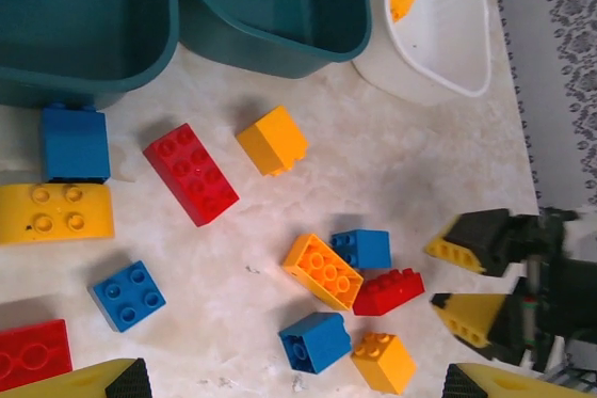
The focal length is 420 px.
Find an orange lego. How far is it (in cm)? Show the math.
Location: (311, 261)
Opposite edges: (293, 246), (354, 298)
Apparent size = √((354 − 293)² + (298 − 246)²) = 80 px
Physical size ≈ 6.7 cm
Distance from the camera = focal length × physical size / apparent size = 420 × 6.7 / 80 = 35.2 cm
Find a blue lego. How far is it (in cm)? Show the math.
Location: (316, 341)
Opposite edges: (288, 357), (344, 328)
Apparent size = √((344 − 288)² + (357 − 328)²) = 63 px
Physical size ≈ 4.9 cm
Distance from the camera = focal length × physical size / apparent size = 420 × 4.9 / 63 = 32.7 cm
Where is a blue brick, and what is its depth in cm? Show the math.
Location: (128, 297)
Opposite edges: (104, 311), (153, 282)
Apparent size = √((153 − 104)² + (311 − 282)²) = 57 px
Physical size ≈ 3.2 cm
Distance from the camera = focal length × physical size / apparent size = 420 × 3.2 / 57 = 23.6 cm
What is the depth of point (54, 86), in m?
0.199
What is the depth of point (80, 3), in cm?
26.9
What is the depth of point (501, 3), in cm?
70.6
